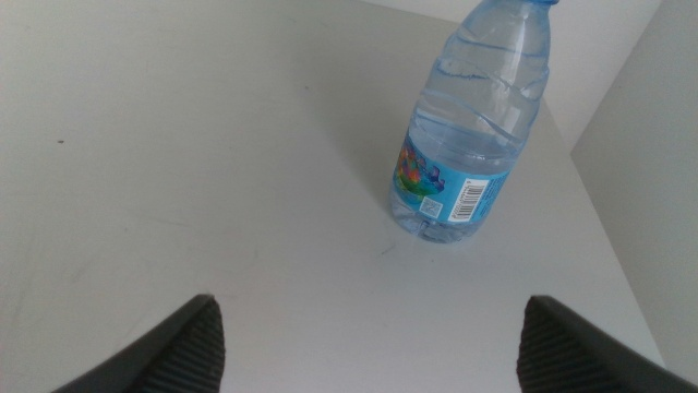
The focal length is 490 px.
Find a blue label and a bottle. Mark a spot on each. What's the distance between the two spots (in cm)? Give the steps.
Blue label: pixel (449, 194), depth ≈ 27.4 cm
Bottle: pixel (476, 108), depth ≈ 25.2 cm
Gap in the image plane ≈ 4.5 cm
Depth gap = 27.4 − 25.2 = 2.2 cm
Total distance = √(gap in the image plane² + depth gap²) = √(4.5² + 2.2²) = 5.0 cm
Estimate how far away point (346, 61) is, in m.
0.46
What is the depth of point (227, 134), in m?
0.35
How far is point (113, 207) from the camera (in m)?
0.28
